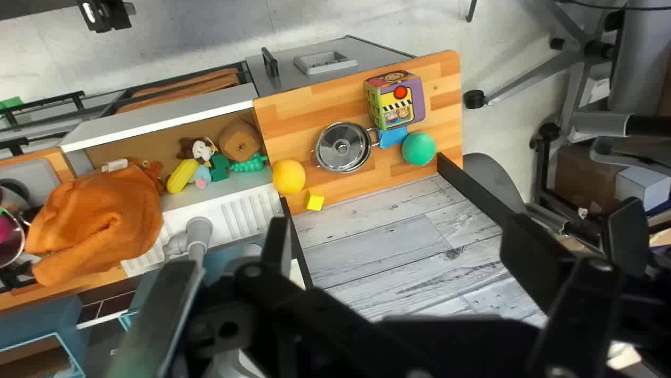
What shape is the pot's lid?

The pot's lid is round.

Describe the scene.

A toy kitchen setup is seen from above, with a lidded metal pot, balls, a block and a colourful box on a wooden counter. Beside it, a sink area holds a cloth and a pile of toys. Dark gripper parts fill the bottom of the view, and metal stands or chair legs are on the right.

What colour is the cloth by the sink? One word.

Orange

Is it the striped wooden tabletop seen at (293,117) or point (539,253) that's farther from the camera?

The striped wooden tabletop seen at (293,117)

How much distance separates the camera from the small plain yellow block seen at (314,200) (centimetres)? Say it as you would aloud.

Seventy-seven centimetres

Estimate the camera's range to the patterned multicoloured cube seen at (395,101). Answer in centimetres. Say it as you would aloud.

Sixty-eight centimetres

